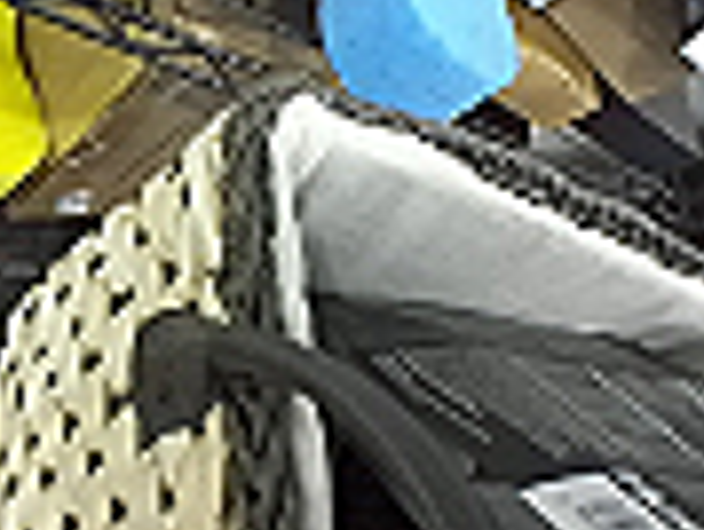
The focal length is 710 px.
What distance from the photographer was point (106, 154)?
0.564 metres

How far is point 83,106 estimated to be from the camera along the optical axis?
52.5cm

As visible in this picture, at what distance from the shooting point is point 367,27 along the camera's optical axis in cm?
36.8

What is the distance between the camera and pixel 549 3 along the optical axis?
18.30 inches

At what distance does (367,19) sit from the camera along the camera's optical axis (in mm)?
367

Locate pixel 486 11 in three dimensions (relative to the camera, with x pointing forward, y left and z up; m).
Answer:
(0.404, -0.074, 0.140)

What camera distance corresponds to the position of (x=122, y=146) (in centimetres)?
55.7

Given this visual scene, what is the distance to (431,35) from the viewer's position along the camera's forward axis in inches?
14.11

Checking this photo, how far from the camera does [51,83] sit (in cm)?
55.7

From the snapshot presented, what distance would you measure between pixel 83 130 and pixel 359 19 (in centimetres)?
26.2

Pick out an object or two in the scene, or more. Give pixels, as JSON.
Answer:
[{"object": "pale woven basket", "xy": [98, 510]}]

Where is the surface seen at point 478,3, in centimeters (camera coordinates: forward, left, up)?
(40.2, -7.0, 14.4)
